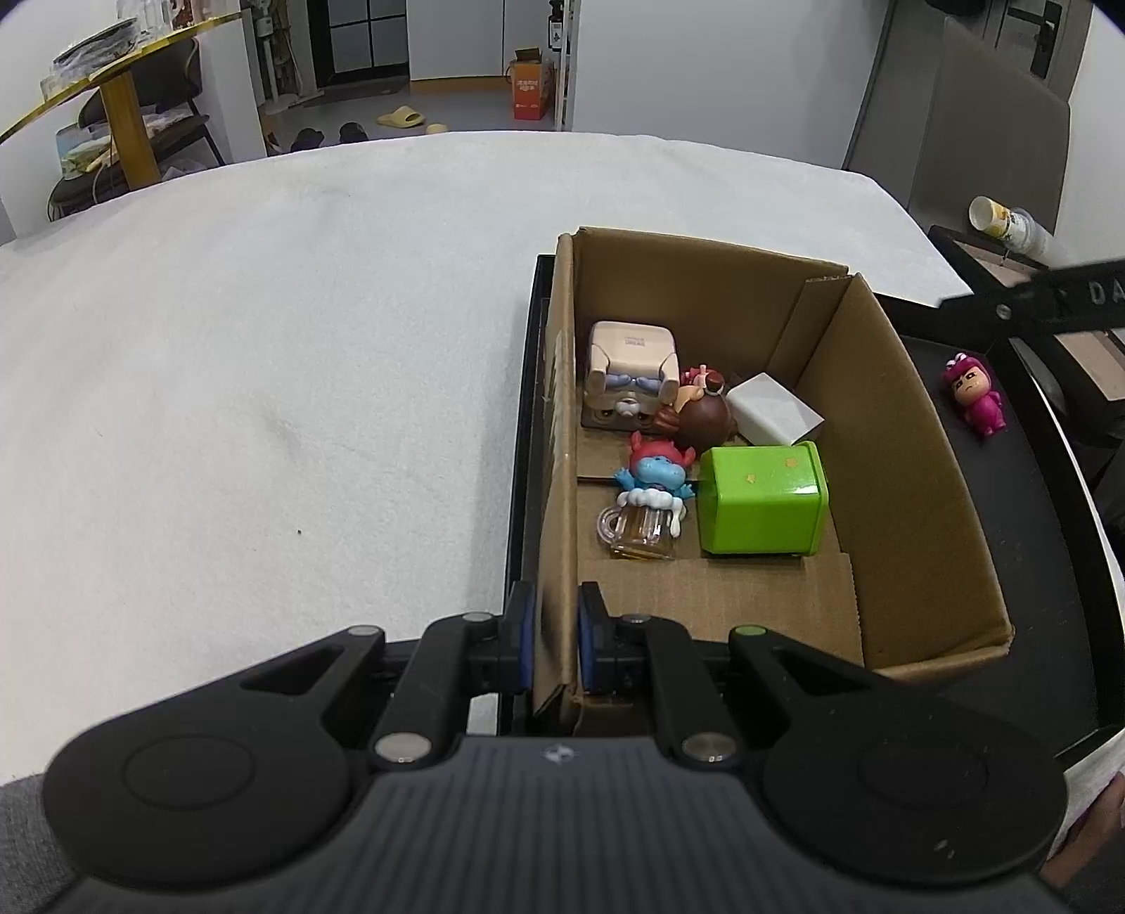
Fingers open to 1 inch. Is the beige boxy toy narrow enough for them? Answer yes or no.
No

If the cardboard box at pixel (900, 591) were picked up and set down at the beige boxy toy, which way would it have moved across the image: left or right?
Left

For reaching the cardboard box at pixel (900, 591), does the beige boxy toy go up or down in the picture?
Down

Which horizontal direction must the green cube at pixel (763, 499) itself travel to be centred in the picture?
Left

